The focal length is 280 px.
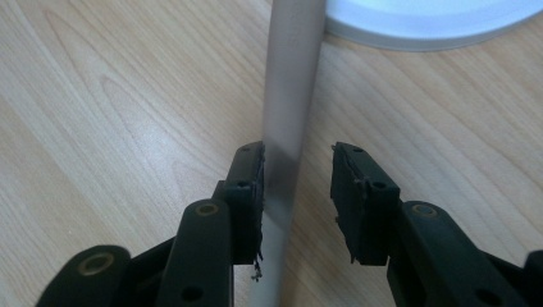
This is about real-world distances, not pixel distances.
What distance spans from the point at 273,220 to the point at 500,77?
0.446 ft

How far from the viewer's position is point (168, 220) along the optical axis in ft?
0.46

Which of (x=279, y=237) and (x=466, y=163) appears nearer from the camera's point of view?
(x=279, y=237)

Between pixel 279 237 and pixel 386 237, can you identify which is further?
pixel 279 237

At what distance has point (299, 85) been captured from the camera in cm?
11.9

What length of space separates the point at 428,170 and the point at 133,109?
0.15 m

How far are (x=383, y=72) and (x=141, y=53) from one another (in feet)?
0.41

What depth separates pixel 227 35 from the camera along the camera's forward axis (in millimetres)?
146

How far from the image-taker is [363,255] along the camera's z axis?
0.08 metres

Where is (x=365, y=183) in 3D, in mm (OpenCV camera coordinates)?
(26, 8, 76)

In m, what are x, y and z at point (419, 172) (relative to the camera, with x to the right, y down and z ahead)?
(0.074, 0.009, 0.138)

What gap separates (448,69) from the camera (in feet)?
0.46

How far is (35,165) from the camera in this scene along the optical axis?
144 mm

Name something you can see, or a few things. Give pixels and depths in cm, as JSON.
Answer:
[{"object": "handle", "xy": [288, 96], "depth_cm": 11.3}]

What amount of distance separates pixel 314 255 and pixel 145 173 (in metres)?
0.09

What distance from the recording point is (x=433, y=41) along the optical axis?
0.439 ft

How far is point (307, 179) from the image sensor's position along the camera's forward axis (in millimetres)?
139
